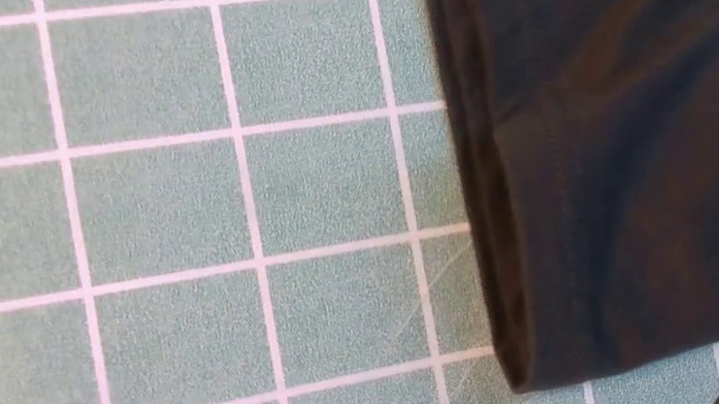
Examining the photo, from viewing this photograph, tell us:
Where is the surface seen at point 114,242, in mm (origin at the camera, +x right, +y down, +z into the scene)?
(-69, 12, 259)

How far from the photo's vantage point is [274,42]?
272mm

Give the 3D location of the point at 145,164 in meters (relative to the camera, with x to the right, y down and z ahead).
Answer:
(-0.061, -0.011, 0.263)

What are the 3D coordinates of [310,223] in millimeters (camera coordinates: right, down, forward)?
(-15, 7, 268)

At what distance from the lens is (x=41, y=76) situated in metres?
0.261

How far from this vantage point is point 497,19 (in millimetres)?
279

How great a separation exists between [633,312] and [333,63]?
123 millimetres

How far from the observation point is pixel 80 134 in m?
0.261

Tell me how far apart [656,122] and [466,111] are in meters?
0.063

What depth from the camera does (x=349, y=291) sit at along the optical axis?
10.53 inches

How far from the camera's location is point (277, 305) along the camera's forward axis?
26.4 centimetres

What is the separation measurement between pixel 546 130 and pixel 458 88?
31 millimetres

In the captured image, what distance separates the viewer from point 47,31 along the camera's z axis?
26.2cm

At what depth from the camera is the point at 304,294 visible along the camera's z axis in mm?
266

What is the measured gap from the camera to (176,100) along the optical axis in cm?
26.6

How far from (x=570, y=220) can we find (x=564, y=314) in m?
0.030

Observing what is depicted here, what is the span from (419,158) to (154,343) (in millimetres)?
96

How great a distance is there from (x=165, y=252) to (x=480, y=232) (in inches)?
3.72
